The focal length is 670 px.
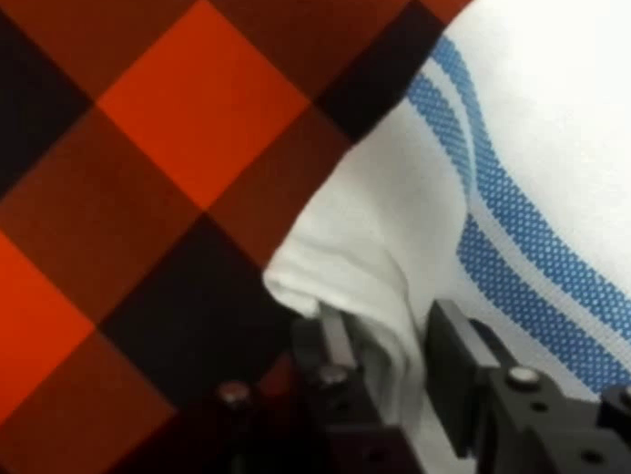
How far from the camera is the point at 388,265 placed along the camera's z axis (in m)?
0.160

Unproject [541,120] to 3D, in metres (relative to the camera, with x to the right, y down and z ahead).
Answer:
(0.055, -0.028, 0.172)

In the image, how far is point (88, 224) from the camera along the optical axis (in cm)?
16.8

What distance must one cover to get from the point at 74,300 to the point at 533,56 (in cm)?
13.0

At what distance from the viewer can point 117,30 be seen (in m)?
0.175

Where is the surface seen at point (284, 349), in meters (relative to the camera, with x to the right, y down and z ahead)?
(-0.008, 0.029, 0.169)

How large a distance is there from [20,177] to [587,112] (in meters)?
0.144

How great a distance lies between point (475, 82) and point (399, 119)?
25 millimetres

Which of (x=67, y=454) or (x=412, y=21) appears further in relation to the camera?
(x=412, y=21)

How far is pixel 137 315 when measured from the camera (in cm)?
16.6

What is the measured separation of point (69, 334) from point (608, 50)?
15.3 centimetres

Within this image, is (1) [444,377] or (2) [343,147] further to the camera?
(2) [343,147]

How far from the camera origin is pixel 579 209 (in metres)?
0.171

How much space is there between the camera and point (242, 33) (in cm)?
17.8

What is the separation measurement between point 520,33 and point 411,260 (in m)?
0.064

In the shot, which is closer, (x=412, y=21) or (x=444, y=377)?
(x=444, y=377)

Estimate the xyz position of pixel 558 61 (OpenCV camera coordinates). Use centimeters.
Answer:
(6.0, -4.3, 17.4)

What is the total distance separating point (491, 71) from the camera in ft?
0.564

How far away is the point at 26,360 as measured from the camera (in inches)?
6.39

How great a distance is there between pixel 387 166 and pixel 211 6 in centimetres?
6.5

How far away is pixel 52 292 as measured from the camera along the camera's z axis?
6.49 inches
